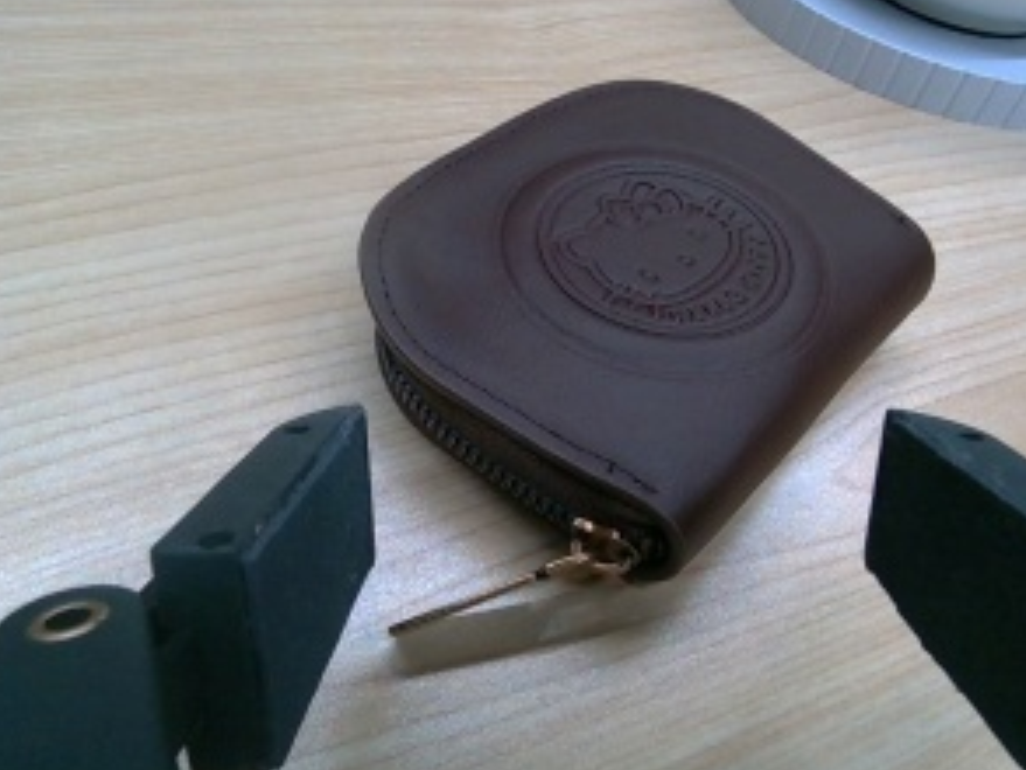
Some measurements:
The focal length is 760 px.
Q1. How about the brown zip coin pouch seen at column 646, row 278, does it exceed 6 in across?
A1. No.

